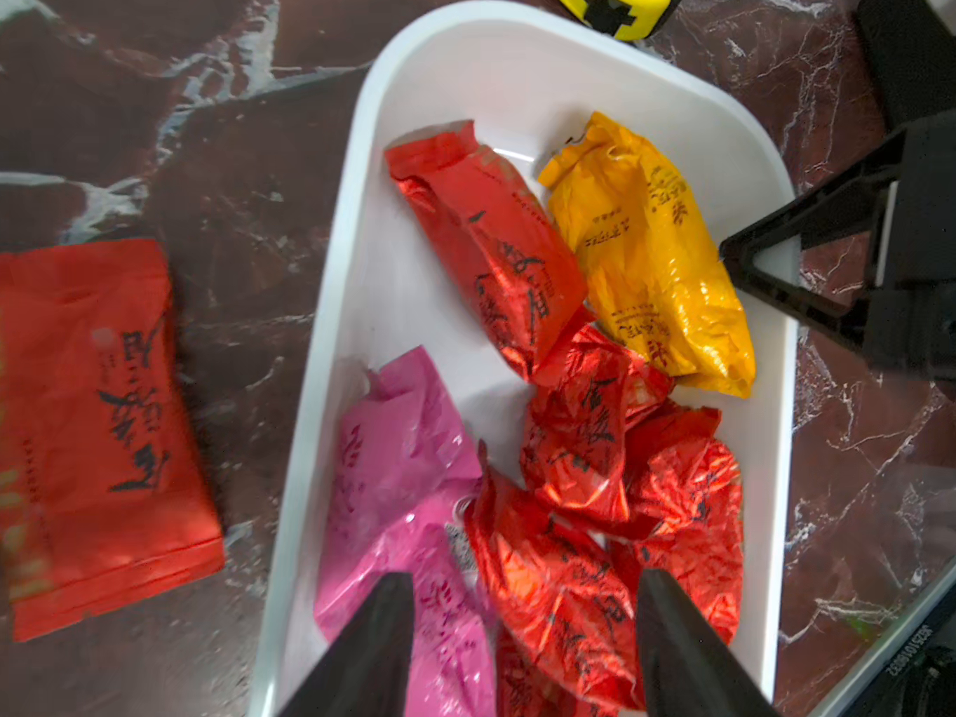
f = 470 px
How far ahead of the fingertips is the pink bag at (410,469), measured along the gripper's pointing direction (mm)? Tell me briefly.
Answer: 45 millimeters ahead.
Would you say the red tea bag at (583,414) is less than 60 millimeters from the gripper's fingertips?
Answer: No.
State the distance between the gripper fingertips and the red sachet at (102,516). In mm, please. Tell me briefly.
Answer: Looks like 138 millimeters.
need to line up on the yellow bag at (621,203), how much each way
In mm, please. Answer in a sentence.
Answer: The move is 38 millimeters right and 44 millimeters up.
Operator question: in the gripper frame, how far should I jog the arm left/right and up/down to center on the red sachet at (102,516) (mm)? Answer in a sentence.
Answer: The sideways and vertical offset from the gripper's axis to the red sachet at (102,516) is 129 millimeters left and 26 millimeters down.
